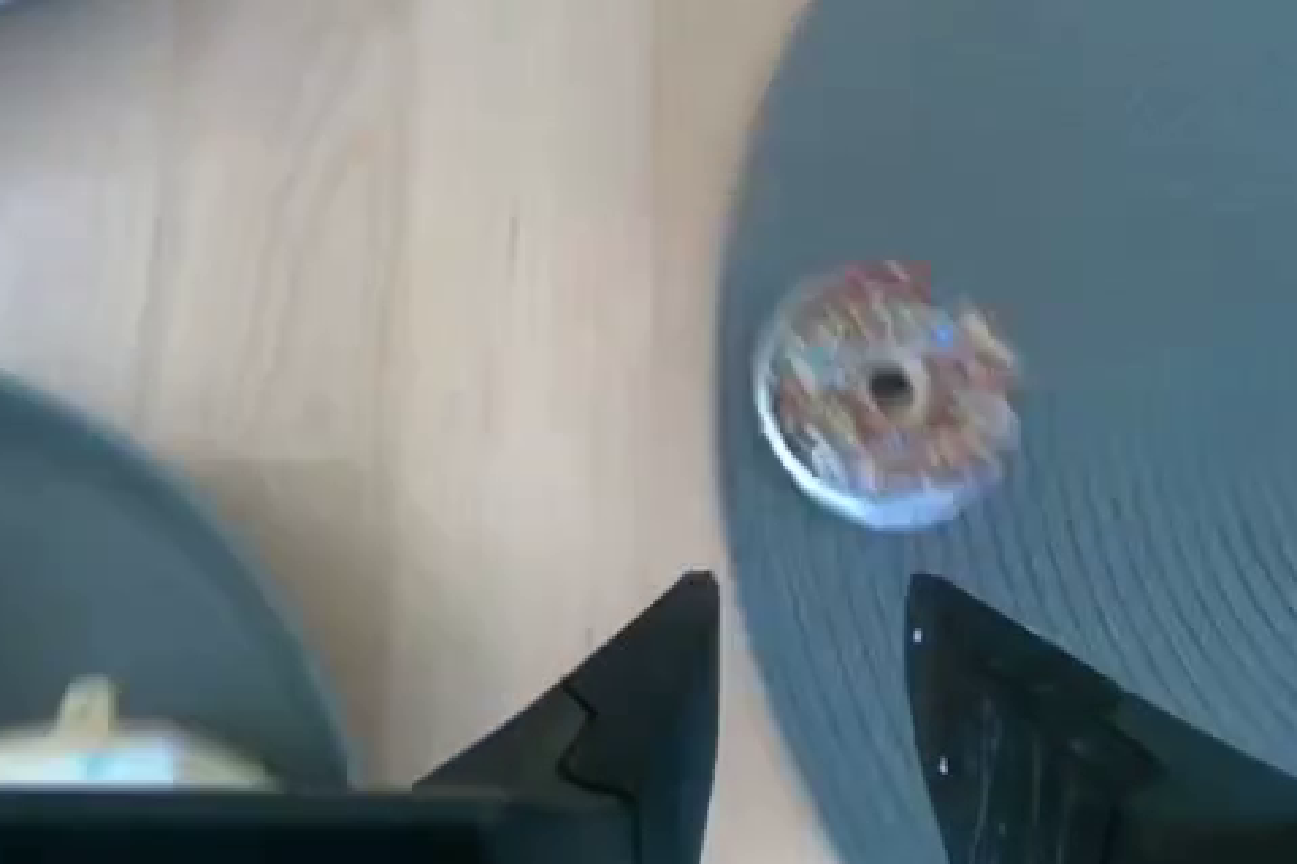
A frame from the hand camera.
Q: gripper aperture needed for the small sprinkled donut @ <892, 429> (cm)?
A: 5.0cm wide.
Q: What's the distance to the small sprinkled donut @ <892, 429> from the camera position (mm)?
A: It's roughly 169mm from the lens.
